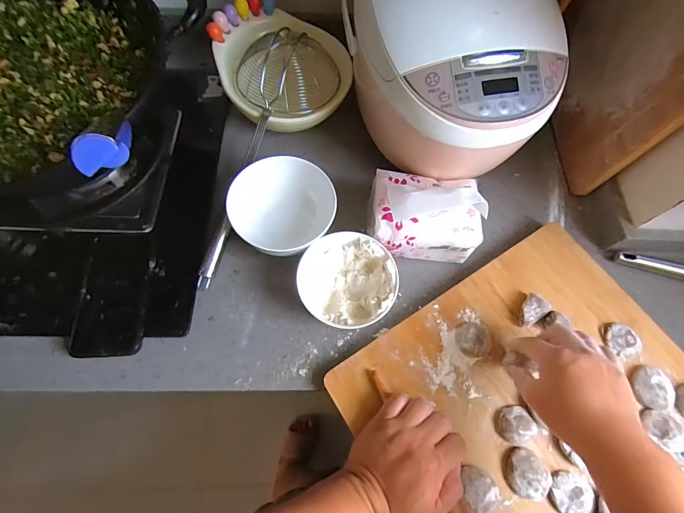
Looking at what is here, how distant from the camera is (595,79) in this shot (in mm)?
474

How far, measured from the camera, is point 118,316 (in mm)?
407

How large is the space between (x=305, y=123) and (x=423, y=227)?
247 millimetres

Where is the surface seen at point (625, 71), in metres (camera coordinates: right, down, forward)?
(0.353, -0.231, 0.429)

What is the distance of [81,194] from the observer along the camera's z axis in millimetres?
458

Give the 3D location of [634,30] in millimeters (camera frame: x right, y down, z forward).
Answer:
(356, -275, 419)

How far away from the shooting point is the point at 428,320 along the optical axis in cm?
41.3

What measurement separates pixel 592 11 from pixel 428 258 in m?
0.413

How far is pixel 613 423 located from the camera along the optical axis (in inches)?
10.55

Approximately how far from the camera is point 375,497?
311mm

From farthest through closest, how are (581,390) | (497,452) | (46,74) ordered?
(46,74), (497,452), (581,390)

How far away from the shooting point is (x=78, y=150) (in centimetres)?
17.9

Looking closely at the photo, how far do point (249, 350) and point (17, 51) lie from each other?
0.478 metres

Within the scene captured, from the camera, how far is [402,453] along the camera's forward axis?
31.8 centimetres

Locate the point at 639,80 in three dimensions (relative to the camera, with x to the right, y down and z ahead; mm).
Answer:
(354, -209, 410)

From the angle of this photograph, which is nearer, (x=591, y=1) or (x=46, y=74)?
(x=46, y=74)

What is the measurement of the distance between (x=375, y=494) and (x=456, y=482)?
0.077 meters

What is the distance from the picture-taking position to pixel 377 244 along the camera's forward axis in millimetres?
407

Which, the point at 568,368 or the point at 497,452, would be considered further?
the point at 497,452

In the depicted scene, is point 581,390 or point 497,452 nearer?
point 581,390

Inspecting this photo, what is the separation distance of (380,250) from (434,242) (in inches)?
2.55

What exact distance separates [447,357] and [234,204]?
0.312 metres

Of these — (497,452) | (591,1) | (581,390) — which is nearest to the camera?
(581,390)
